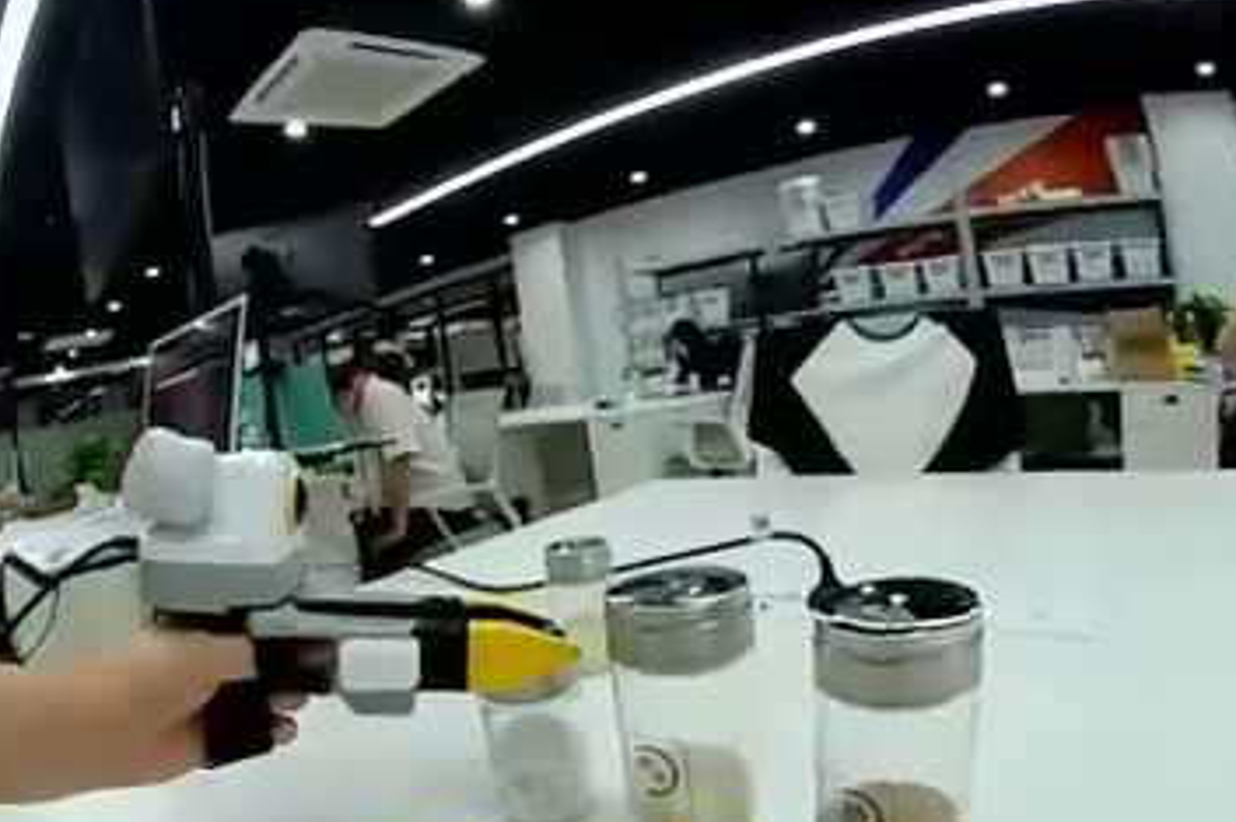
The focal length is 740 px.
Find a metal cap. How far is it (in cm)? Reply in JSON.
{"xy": [684, 620], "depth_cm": 24.5}
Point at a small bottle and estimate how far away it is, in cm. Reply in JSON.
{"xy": [533, 725], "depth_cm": 31.0}
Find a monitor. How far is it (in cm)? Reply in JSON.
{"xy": [194, 386], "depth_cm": 85.5}
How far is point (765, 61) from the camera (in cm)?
326.6
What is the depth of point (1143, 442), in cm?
205.1
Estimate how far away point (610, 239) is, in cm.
575.2
